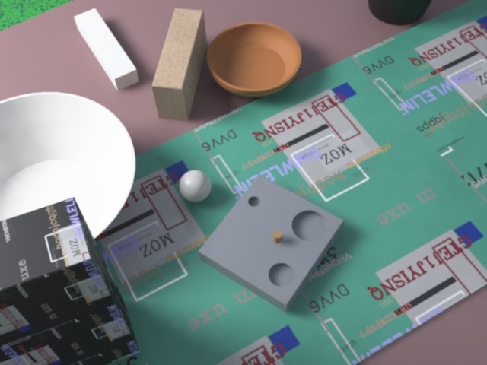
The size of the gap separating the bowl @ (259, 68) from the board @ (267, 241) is 3.1 inches.
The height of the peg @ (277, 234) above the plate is 0.3 inches.
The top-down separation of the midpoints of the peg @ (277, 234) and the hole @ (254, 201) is 1.5 inches.
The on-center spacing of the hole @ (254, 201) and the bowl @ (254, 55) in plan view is 5.8 inches.
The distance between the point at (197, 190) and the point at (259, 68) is 5.9 inches.
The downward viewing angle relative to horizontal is 57 degrees.
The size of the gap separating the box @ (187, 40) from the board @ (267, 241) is 3.6 inches.
